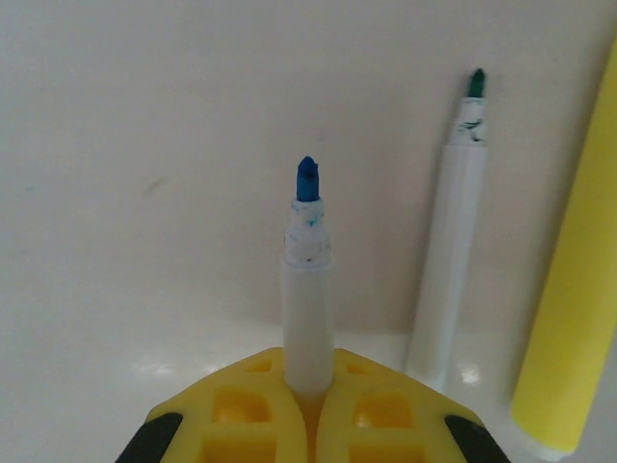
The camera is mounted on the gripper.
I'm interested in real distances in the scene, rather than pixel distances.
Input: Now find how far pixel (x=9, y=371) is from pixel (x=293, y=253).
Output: That's roughly 11.1 centimetres.
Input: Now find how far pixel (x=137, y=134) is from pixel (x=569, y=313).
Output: That's roughly 11.0 centimetres.
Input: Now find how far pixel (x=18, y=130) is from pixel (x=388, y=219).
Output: That's roughly 9.6 centimetres.
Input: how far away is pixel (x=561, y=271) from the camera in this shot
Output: Its depth is about 8.8 centimetres.
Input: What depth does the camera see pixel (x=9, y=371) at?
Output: Estimated at 11.8 centimetres.
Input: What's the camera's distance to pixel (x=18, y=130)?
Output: It's 9.8 centimetres away.
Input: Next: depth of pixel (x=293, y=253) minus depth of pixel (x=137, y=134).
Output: About -3.0 centimetres.
